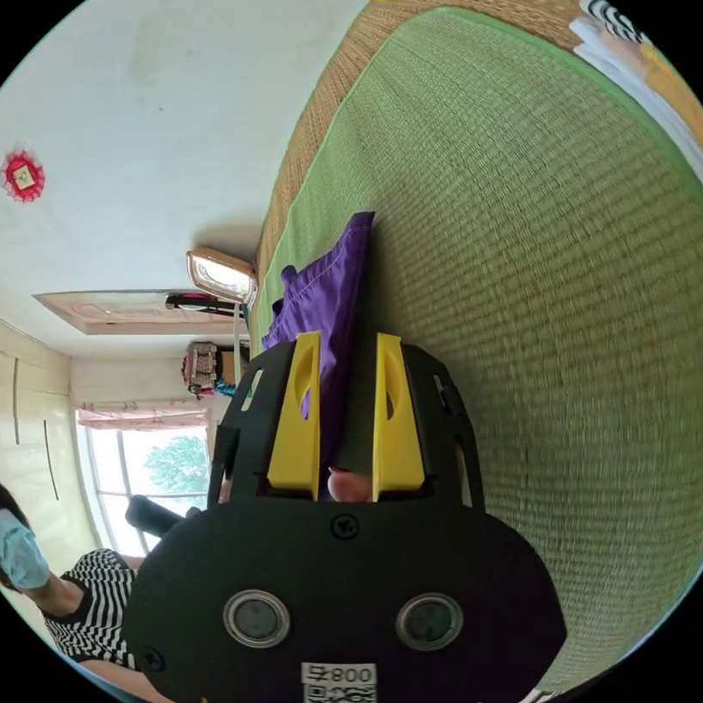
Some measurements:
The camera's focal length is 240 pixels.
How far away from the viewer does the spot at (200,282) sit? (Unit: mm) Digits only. 1056
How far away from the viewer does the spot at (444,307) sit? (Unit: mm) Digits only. 150
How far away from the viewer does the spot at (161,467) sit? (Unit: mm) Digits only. 2414
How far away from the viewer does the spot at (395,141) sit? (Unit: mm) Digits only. 169
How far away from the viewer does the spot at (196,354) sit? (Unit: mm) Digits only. 2138
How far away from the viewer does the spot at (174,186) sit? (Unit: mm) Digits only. 516
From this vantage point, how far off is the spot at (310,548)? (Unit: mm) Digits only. 41
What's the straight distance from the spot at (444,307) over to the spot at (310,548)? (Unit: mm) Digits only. 148
